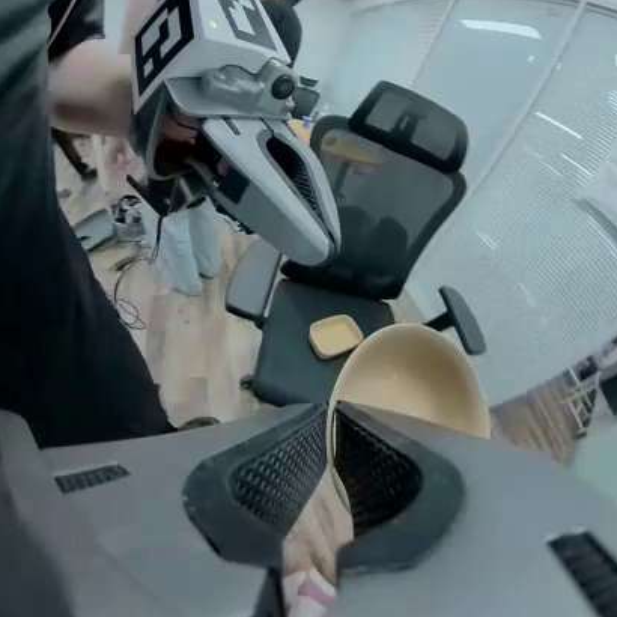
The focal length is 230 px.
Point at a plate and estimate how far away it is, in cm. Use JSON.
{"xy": [334, 336], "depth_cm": 72.7}
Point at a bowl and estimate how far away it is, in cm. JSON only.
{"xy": [413, 369], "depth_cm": 13.8}
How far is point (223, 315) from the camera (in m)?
1.17
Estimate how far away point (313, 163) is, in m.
0.16
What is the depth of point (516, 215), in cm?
104.6
